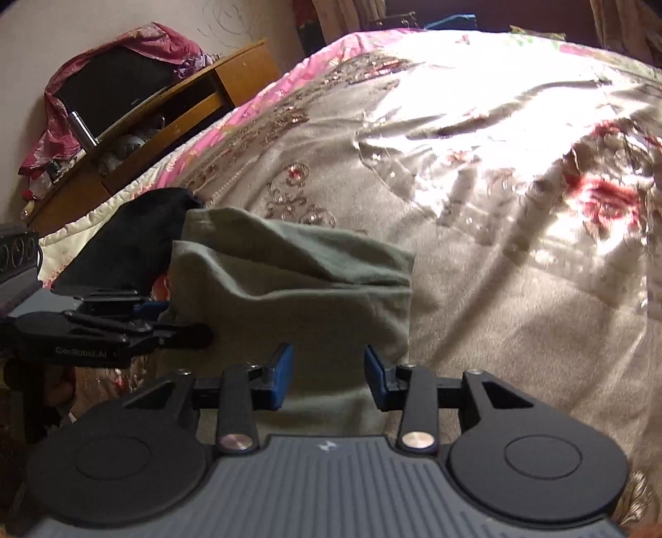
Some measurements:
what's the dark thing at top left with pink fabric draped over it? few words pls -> looks like a TV or monitor
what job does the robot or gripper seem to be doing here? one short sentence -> It looks like it's folding or handling cloth on a bed.
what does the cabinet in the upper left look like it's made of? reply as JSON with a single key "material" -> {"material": "wood"}
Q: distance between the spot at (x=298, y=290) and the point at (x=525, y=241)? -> 6.8 in
